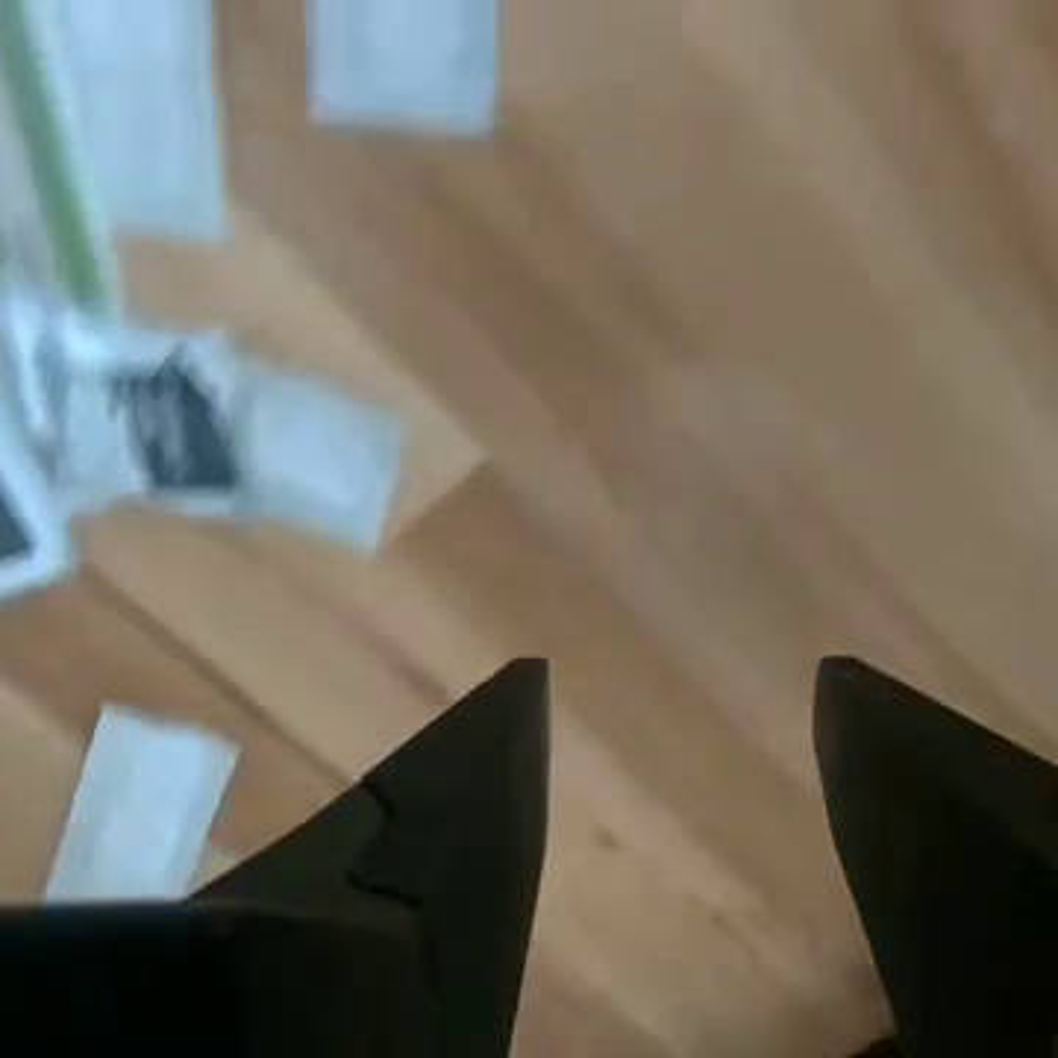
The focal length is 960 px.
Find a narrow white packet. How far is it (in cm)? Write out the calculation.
Location: (160, 765)
Edge pixels: (74, 797), (205, 841)
Span in the image = √((205 − 74)² + (841 − 797)²) = 138 px
True span ≈ 3.8 cm
Depth = focal length × true span / span in the image = 960 × 3.8 / 138 = 26.4 cm
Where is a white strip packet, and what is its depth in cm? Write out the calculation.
Location: (113, 69)
Edge pixels: (77, 126), (217, 114)
Span in the image = √((217 − 77)² + (126 − 114)²) = 141 px
True span ≈ 2.8 cm
Depth = focal length × true span / span in the image = 960 × 2.8 / 141 = 19.1 cm
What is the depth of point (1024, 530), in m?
0.230
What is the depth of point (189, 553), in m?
0.237
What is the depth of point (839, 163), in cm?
20.0
